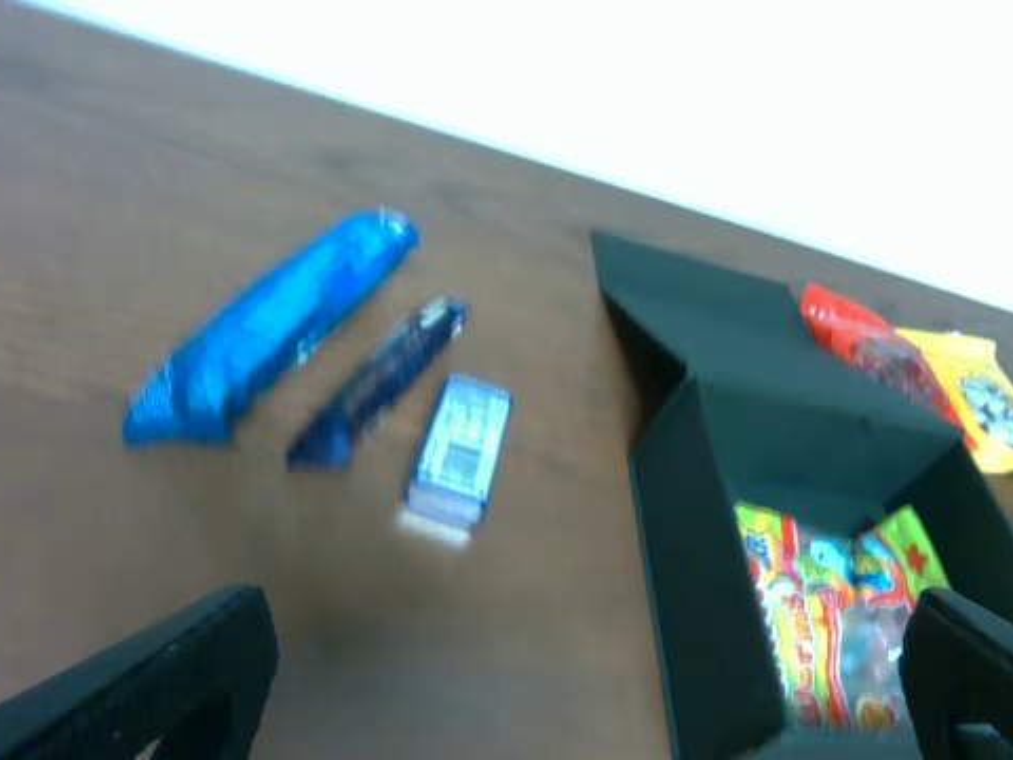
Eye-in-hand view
Operator: need width of the blue packet at column 262, row 336
Robot: 4.5cm
Operator: How far does the camera sit from the blue packet at column 262, row 336?
Robot: 32.9cm
